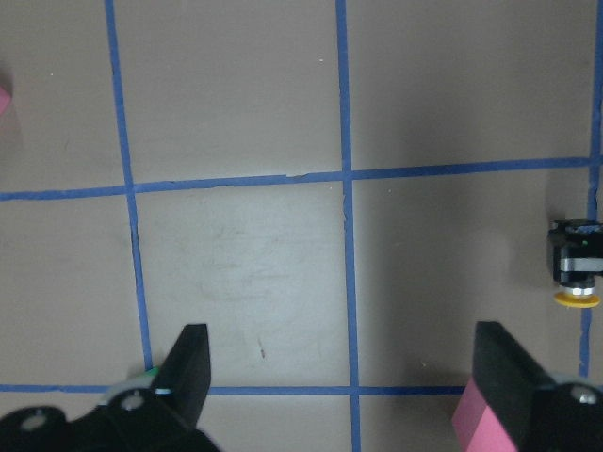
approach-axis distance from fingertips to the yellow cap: 24.9 centimetres
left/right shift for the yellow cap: Right 23.0 centimetres
